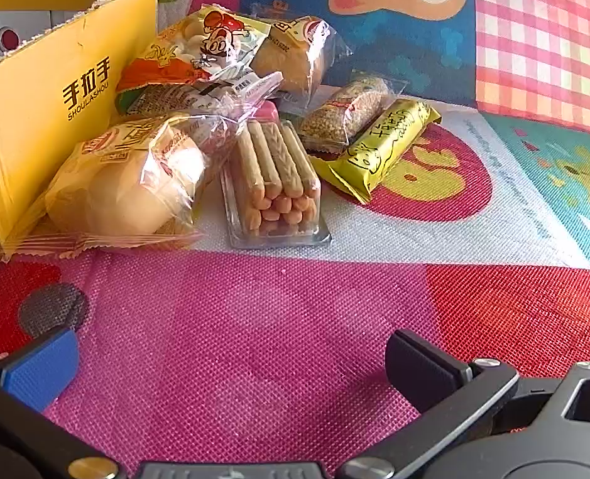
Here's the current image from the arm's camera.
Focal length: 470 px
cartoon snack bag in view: 1.
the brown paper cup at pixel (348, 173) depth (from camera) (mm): Not found.
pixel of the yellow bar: (383, 147)
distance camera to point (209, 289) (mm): 175
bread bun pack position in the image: (125, 188)
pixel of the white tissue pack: Not found.
